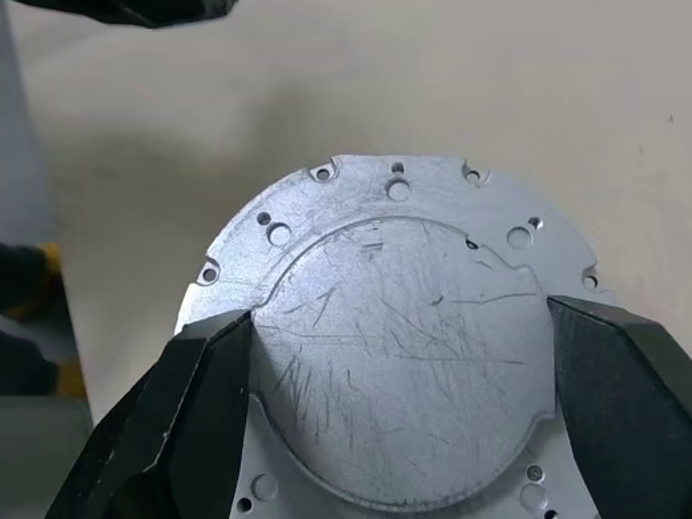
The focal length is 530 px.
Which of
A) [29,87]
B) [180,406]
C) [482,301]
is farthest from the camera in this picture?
[29,87]

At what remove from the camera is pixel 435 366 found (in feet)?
0.314

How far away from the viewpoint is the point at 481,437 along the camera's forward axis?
9.2 cm

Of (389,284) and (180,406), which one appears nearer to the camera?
(180,406)

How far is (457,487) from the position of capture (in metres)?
0.090

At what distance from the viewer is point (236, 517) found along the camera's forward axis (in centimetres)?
9.1

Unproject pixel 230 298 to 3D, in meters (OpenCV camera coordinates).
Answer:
(-0.023, 0.008, 0.103)

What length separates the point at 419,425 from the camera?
0.092 m

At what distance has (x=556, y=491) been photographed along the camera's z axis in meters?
0.091

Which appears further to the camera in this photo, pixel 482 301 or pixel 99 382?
pixel 99 382

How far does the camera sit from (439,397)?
0.308ft

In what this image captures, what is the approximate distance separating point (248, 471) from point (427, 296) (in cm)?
4.6

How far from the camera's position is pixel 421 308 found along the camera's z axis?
99 millimetres

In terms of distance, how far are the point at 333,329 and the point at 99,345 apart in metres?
0.100

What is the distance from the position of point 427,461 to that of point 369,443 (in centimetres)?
1.1

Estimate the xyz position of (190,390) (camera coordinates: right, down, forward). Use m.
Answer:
(-0.021, 0.018, 0.069)

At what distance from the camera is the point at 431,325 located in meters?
0.098

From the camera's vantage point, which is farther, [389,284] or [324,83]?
[324,83]

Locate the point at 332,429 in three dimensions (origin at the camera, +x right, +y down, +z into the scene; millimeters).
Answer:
(-2, 30, 92)

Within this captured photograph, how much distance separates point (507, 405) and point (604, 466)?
0.064 ft

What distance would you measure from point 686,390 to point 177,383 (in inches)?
2.60

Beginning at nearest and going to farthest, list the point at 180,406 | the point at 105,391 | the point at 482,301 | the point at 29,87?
the point at 180,406, the point at 482,301, the point at 105,391, the point at 29,87

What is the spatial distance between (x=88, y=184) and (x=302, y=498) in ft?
0.482
